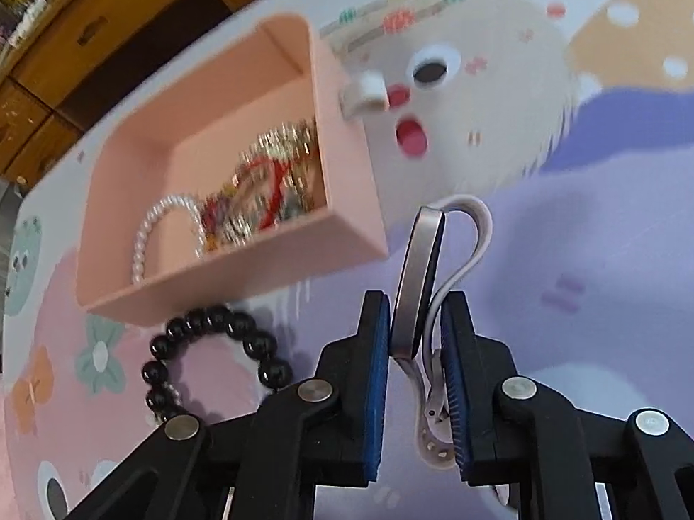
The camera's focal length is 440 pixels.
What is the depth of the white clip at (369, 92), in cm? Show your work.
Real size ≈ 2.1 cm
Edges: (340, 100), (386, 88)
Size in the image = √((386 - 340)² + (100 - 88)²) = 48 px
Distance = focal length × real size / size in the image = 440 × 2.1 / 48 = 19.2 cm
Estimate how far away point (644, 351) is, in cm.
13.5
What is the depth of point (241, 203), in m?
0.220
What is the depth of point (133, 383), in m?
0.208
